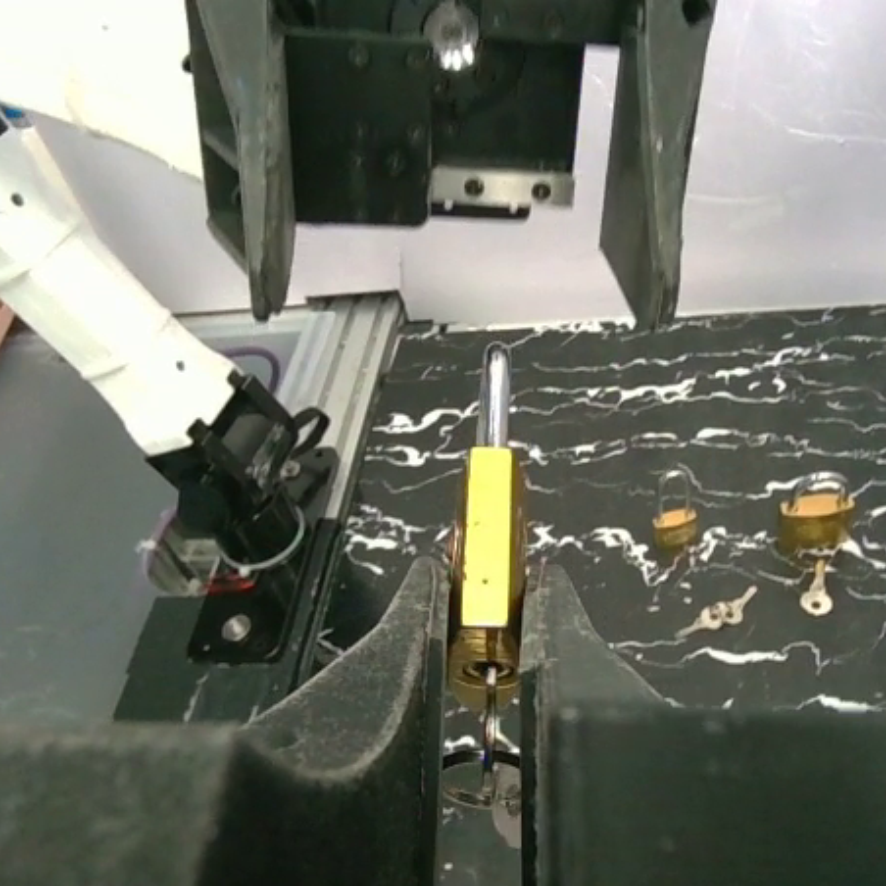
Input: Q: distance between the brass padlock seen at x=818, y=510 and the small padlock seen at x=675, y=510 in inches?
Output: approx. 3.8 in
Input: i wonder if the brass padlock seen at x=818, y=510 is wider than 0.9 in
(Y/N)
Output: Y
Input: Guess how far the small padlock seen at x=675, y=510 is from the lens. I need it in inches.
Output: approx. 23.5 in
